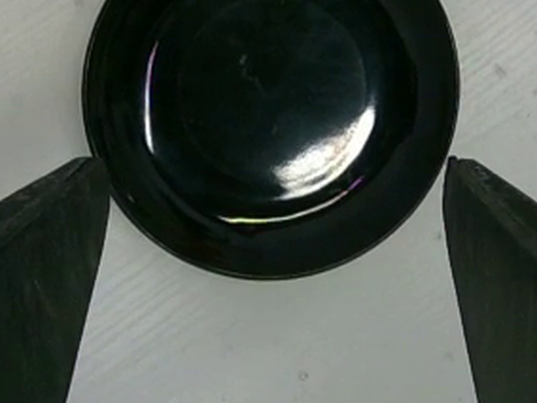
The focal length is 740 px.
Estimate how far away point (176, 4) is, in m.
0.283
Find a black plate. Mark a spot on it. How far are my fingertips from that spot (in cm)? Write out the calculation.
Where the fingertips would meet: pixel (272, 174), depth ≈ 14.9 cm
Black plate: pixel (269, 78), depth ≈ 29.9 cm
Ahead = object depth − fingertip depth = 29.9 − 14.9 = 15.0 cm
Right of the fingertips ≈ -0.7 cm
Down from the fingertips ≈ -2.2 cm
Distance = √(ahead² + right² + down²) = √(15.0² + (-0.7)² + (-2.2)²) = 15.2 cm
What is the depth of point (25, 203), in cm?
11.6
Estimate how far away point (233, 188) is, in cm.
29.8
